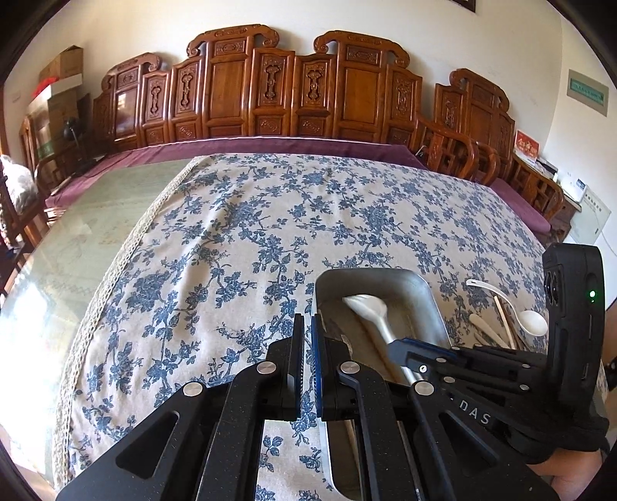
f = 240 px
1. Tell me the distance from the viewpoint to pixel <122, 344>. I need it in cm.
19.8
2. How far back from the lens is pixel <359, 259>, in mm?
325
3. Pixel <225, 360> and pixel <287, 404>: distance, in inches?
6.6
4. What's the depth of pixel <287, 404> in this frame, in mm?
68
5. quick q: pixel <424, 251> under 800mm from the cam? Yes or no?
Yes
